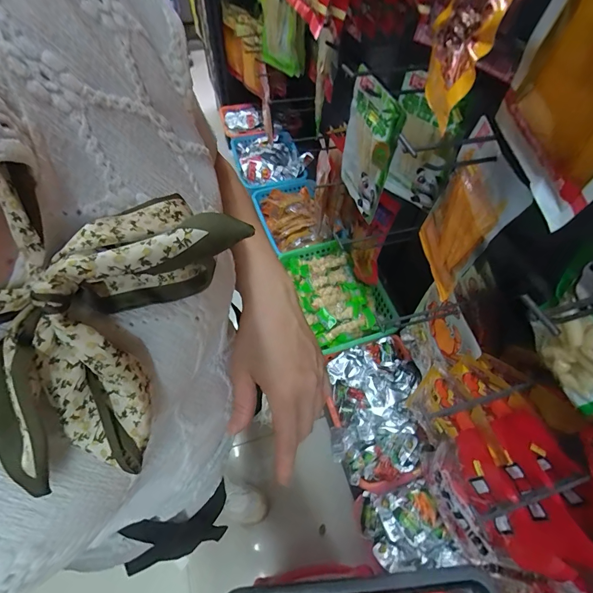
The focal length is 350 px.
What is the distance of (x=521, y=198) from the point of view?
0.40 m

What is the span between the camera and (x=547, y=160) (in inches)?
12.59

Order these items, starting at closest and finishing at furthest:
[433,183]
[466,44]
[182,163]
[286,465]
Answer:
[182,163], [286,465], [466,44], [433,183]

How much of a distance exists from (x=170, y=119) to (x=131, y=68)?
2.9cm

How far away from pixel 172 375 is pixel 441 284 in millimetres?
542

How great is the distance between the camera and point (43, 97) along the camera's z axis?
0.14m

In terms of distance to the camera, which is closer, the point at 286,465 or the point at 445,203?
the point at 286,465

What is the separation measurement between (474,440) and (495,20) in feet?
1.84

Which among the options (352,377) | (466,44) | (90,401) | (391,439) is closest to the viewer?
(90,401)

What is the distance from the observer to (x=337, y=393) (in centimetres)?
98.4

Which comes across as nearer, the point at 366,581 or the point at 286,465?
the point at 286,465

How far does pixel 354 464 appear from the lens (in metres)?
0.85

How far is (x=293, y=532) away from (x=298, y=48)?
1.41 m

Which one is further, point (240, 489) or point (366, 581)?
point (240, 489)

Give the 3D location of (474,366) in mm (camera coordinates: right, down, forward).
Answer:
(309, 122, 601)

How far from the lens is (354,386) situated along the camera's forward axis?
3.195 ft

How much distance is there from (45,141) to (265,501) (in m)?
1.10

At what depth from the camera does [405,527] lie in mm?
770

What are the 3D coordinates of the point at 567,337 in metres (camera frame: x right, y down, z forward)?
(0.338, 0.051, 0.427)

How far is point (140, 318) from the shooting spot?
0.17 meters

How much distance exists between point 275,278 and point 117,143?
0.15m

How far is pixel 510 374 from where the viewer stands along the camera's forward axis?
591 millimetres

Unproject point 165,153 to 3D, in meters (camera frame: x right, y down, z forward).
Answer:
(-0.072, -0.078, 0.189)
